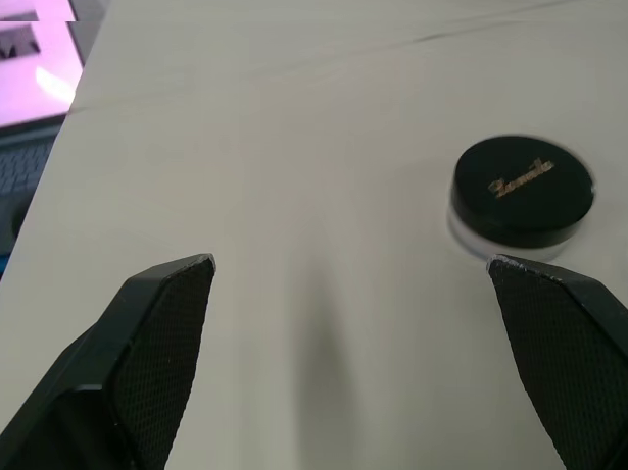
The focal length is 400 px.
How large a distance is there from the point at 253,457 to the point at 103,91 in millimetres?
299

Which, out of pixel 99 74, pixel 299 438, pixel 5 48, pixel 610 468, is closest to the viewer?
pixel 610 468

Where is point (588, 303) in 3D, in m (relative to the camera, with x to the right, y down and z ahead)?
(0.047, 0.012, 0.069)

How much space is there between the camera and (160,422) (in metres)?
0.07

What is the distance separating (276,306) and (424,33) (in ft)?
0.74

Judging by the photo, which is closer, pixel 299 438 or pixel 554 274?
pixel 554 274

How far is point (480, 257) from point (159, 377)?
13.4cm

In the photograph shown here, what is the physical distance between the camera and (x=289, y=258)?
0.586ft

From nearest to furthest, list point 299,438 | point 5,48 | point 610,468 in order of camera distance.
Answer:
point 610,468, point 299,438, point 5,48

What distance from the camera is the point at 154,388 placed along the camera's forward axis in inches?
2.59

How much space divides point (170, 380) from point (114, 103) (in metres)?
0.29

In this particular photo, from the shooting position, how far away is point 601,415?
63mm

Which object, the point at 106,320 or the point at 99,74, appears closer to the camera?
the point at 106,320

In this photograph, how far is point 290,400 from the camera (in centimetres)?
14.0

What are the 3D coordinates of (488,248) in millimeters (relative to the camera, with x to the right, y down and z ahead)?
(69, 5, 161)

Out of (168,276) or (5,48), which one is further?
(5,48)

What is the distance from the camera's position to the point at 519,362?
8.6cm

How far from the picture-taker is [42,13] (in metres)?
0.66

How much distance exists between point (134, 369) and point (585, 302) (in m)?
0.07

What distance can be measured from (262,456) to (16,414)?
92mm

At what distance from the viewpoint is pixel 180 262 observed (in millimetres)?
90

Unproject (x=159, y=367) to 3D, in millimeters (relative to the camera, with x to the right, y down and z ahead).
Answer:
(-26, 22, 67)

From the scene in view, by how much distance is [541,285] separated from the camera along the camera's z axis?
7.9 centimetres
